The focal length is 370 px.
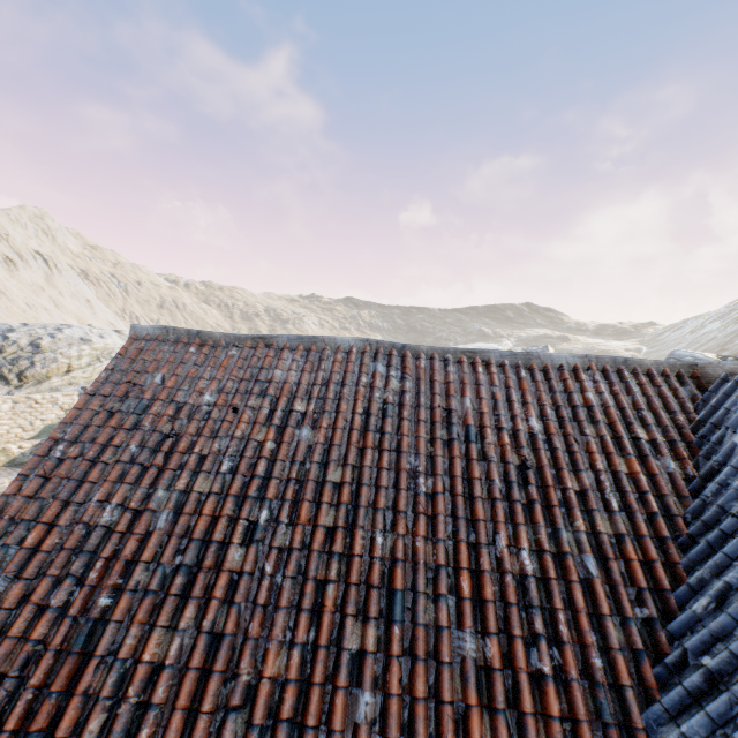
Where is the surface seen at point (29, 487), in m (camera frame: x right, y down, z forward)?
(-3.42, 1.19, 3.71)

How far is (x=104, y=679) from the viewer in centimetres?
273

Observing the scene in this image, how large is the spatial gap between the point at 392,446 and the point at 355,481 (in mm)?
573

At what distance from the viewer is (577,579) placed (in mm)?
3154

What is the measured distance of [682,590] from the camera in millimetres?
3037

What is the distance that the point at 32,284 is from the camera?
64000 mm

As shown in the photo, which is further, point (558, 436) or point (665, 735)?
point (558, 436)

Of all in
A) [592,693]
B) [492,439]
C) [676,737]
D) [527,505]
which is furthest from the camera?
[492,439]

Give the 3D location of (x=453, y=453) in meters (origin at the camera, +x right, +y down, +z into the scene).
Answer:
(0.91, 0.91, 3.97)

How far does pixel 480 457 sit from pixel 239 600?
2647mm

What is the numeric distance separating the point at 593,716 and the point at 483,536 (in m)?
1.31

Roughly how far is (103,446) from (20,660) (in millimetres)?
1892

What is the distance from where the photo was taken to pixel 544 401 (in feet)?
14.7

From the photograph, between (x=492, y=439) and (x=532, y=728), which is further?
(x=492, y=439)

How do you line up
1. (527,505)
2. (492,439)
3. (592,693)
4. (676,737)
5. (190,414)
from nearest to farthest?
(676,737), (592,693), (527,505), (492,439), (190,414)

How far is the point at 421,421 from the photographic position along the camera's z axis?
14.0 ft

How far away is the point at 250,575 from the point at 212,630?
0.44m

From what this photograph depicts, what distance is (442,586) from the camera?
10.2ft

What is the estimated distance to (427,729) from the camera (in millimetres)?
2539

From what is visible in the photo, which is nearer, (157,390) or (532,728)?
(532,728)

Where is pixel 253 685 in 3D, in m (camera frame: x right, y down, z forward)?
(-0.85, 2.32, 2.71)

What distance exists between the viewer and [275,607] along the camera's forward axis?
304 centimetres

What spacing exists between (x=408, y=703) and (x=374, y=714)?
0.83 feet
